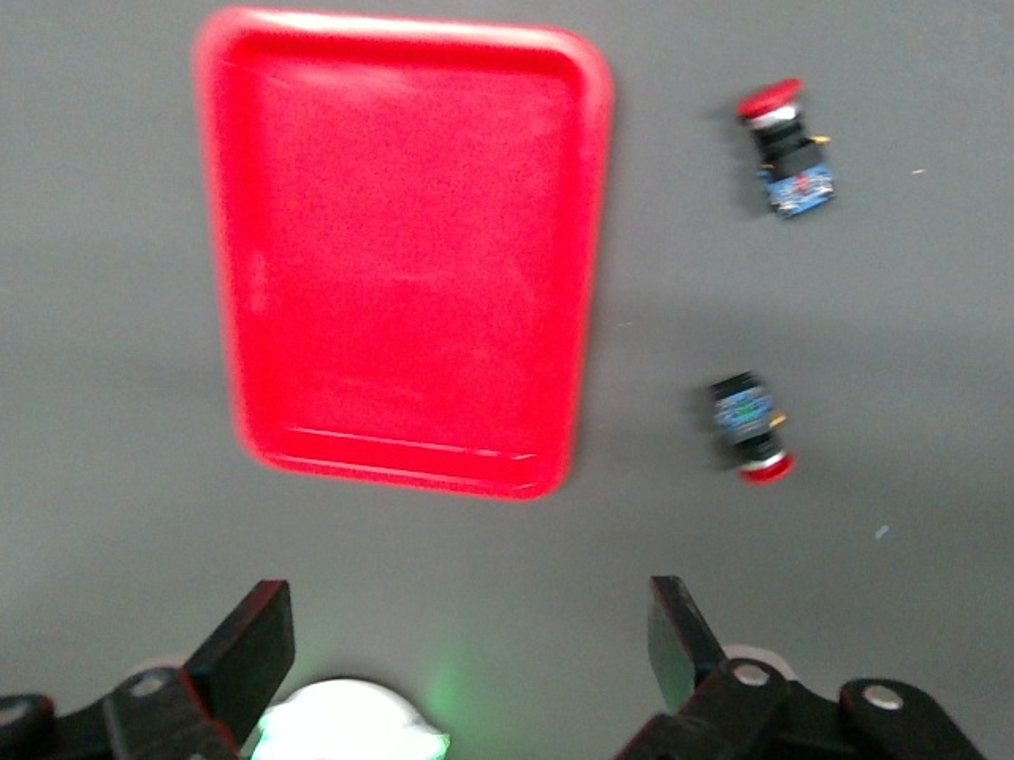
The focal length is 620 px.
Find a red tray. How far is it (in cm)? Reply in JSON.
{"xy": [404, 255], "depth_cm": 44.9}
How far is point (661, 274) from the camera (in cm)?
43.4
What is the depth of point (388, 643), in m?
0.599
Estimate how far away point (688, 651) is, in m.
0.116
